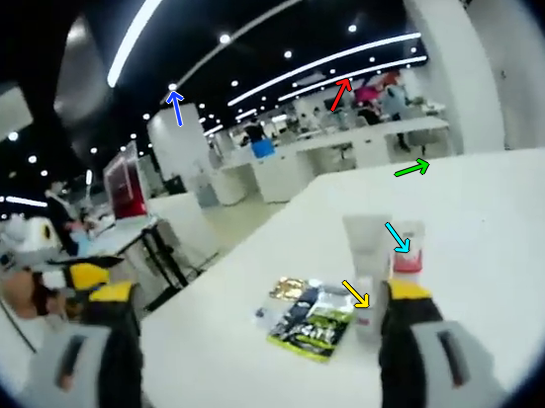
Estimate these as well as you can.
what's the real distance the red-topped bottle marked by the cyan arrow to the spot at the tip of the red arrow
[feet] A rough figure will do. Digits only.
21
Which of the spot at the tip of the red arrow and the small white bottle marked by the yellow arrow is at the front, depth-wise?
small white bottle marked by the yellow arrow
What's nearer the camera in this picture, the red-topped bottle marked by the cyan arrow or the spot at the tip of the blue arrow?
red-topped bottle marked by the cyan arrow
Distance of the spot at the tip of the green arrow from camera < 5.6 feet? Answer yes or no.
Yes.
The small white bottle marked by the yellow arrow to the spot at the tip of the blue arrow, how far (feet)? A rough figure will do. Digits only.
15
